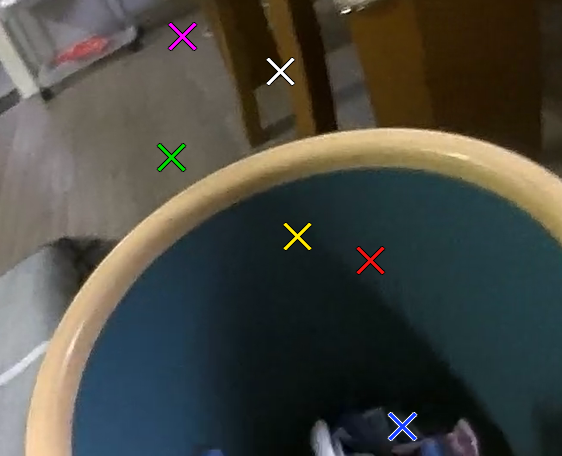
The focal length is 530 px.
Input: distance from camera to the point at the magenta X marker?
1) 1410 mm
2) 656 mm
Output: 1
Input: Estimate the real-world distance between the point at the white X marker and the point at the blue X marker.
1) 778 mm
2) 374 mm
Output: 1
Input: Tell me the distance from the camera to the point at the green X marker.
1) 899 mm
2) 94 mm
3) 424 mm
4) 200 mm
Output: 1
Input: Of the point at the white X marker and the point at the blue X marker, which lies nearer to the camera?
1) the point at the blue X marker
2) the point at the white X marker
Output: 1
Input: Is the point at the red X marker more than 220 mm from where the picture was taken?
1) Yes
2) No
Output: 1
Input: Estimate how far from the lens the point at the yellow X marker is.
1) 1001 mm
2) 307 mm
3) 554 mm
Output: 2
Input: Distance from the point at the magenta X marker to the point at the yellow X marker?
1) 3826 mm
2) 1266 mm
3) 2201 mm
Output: 2
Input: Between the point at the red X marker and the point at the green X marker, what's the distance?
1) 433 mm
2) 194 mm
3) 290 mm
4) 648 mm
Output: 4
